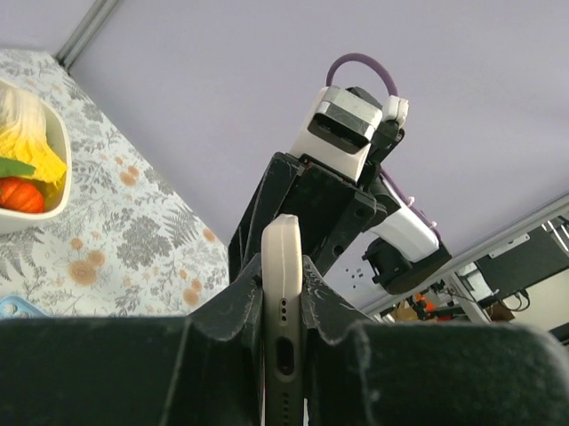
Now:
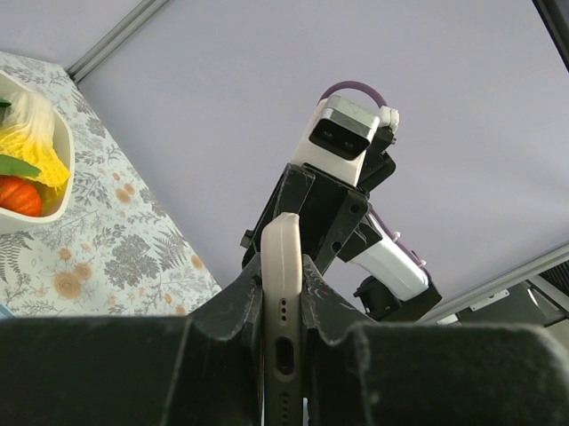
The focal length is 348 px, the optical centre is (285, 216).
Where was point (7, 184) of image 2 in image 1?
[6, 185]
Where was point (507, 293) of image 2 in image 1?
[527, 237]
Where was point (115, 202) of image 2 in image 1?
[120, 187]
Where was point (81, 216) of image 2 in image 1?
[88, 205]
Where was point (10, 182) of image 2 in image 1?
[8, 183]
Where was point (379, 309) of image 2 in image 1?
[388, 271]
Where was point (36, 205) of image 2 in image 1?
[38, 202]
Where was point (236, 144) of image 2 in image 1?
[234, 113]
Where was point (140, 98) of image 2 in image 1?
[131, 76]
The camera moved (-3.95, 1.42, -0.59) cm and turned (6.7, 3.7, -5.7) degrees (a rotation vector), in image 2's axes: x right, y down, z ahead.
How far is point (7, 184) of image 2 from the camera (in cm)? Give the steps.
Match in image 1: (6, 185)
Lens distortion: small
Without the rotation = (6, 185) rotated by (-6.7, -3.7, 5.7) degrees = (-28, 195)
Disparity in x = -28 - 7 = -35 px
Pixels from centre = -28 - 285 = -313 px
Depth = (focal length * move right - pixels from centre * move ahead) / disparity = (348 * (-3.95) - (-313) * (-0.59)) / (-35) = (-1374.6 - 184.67) / (-35) = -1559.27 / (-35) = 44.6 cm
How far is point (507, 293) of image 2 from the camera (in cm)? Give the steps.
Match in image 1: (527, 237)
Lens distortion: small
Without the rotation = (527, 237) rotated by (-6.7, -3.7, 5.7) degrees = (494, 299)
Disparity in x = 494 - 507 = -13 px
Pixels from centre = 494 - 285 = 209 px
Depth = (focal length * move right - pixels from centre * move ahead) / disparity = (348 * (-3.95) - 209 * (-0.59)) / (-13) = (-1374.6 - (-123.31)) / (-13) = -1251.29 / (-13) = 96.3 cm
